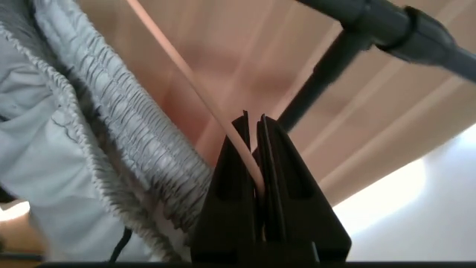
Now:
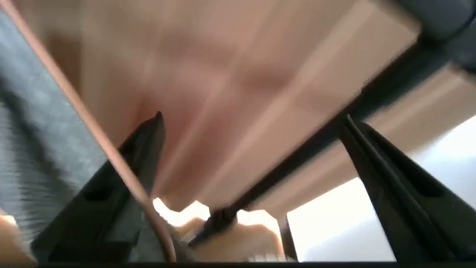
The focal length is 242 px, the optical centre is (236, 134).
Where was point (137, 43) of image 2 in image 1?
[157, 52]
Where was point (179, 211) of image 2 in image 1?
hidden
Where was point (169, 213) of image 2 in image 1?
hidden
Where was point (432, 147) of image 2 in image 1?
[449, 143]
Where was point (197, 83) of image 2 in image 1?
[210, 85]
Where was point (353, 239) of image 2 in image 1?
[372, 240]
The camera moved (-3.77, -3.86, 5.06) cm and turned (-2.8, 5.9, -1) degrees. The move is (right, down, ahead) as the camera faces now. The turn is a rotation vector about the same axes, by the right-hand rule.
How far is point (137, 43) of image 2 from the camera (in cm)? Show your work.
In image 1: (157, 52)
Lens distortion: small
Without the rotation = (157, 52) rotated by (2.8, -5.9, 1) degrees = (128, 33)
Shift in y = 33 - 43 = -10 px
Pixels from centre = 33 - 134 = -101 px
Depth = (focal length * move down - pixels from centre * move ahead) / shift = (242 * (-3.86) - (-101) * 5.06) / (-10) = (-934.12 - (-511.06)) / (-10) = -423.06 / (-10) = 42.3 cm
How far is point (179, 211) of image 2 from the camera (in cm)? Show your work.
In image 1: hidden, so can't triangulate
Depth by eye ≈ 105.7 cm
